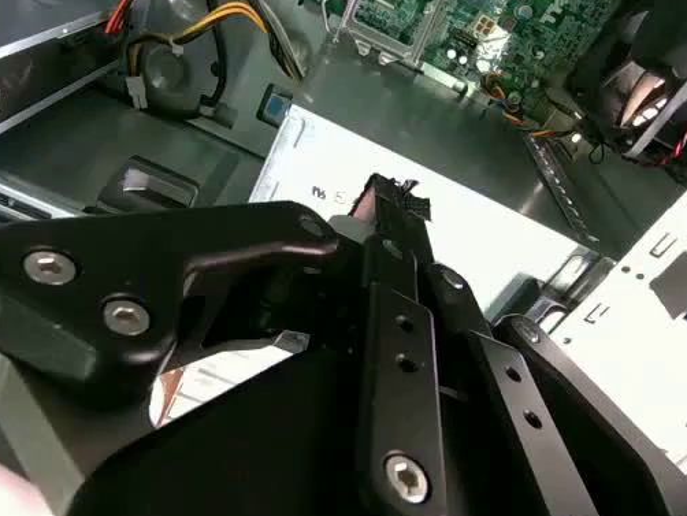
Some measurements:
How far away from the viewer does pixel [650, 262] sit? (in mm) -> approx. 203 mm
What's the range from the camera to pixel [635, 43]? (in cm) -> approx. 22.5 cm
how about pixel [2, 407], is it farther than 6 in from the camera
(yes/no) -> no
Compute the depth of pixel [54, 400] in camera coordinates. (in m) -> approx. 0.068 m
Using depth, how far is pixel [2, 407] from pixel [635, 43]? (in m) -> approx. 0.254 m
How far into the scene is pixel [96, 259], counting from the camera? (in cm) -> approx. 7.9 cm
